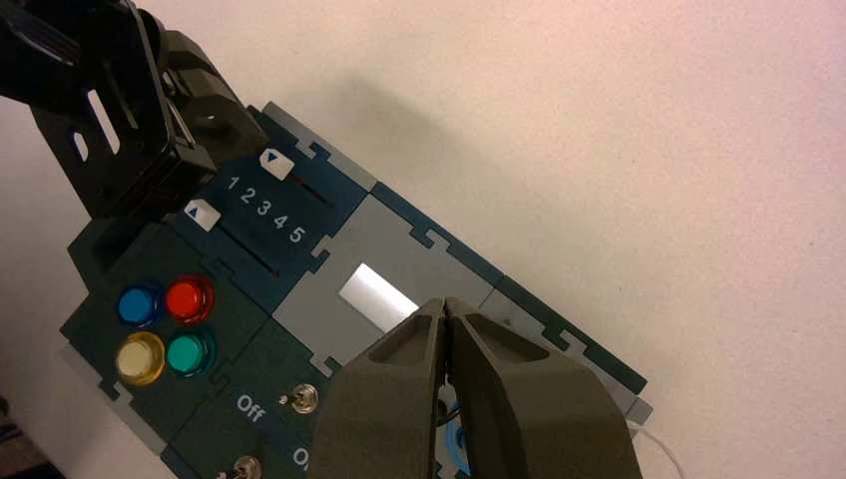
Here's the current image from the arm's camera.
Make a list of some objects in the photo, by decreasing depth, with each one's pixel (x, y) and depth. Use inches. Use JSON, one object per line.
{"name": "dark puzzle-piece task board", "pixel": [191, 327], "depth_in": 10.5}
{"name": "blue push button", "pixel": [137, 306], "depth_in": 10.4}
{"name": "red push button", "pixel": [190, 300], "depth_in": 10.3}
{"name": "yellow push button", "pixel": [140, 359], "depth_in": 10.2}
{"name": "green push button", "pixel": [187, 353], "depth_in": 10.1}

